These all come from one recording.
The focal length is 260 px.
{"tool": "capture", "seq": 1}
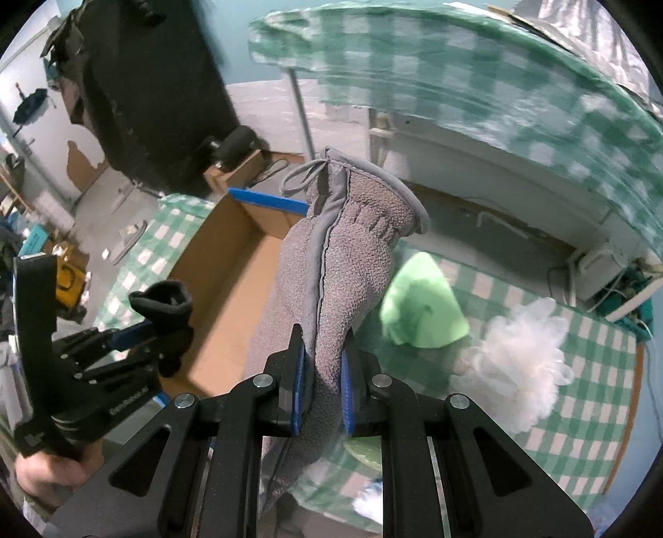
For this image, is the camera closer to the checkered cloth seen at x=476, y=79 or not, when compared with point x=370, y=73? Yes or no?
yes
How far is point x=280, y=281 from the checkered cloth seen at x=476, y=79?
343 millimeters
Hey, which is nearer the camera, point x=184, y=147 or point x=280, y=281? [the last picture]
point x=280, y=281
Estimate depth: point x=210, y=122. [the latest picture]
932 millimeters
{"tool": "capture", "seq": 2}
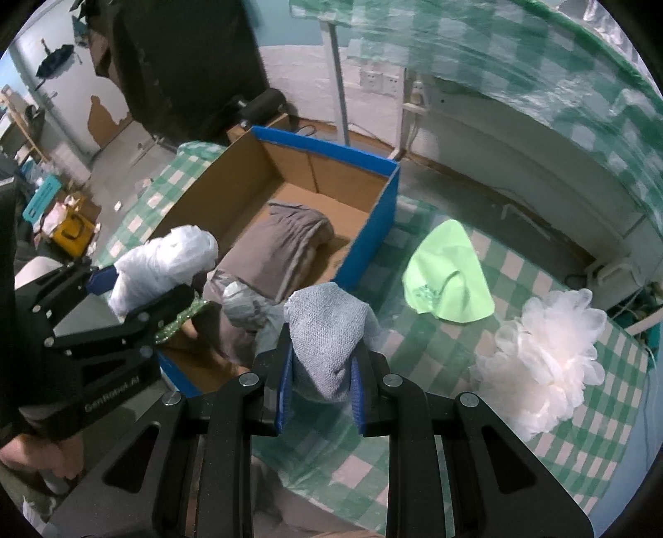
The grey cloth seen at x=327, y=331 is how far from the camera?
104 millimeters
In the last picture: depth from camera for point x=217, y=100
840 millimeters
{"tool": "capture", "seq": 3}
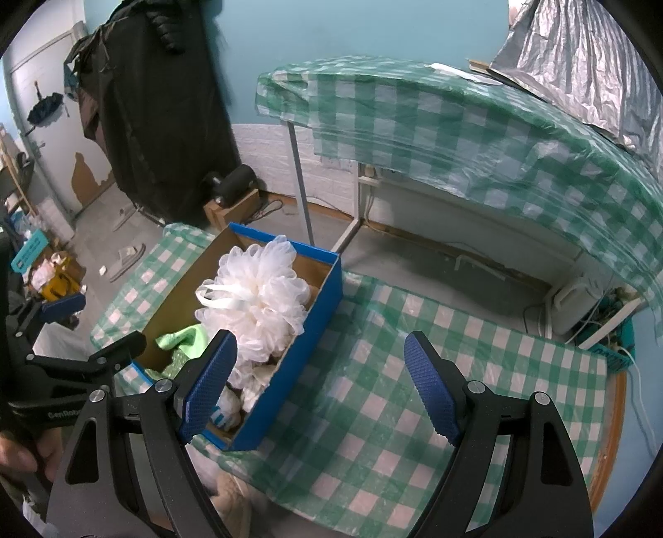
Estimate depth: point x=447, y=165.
351 millimeters
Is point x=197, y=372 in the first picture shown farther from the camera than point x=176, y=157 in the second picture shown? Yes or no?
no
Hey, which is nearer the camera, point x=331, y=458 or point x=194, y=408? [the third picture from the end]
point x=194, y=408
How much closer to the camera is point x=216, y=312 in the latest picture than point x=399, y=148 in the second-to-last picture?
579 millimeters
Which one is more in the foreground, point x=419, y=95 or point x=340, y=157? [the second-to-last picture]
point x=340, y=157
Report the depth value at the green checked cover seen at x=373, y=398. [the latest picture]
341 millimeters
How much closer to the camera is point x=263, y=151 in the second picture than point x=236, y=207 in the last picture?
780 millimeters
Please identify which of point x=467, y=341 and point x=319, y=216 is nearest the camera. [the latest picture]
point x=467, y=341
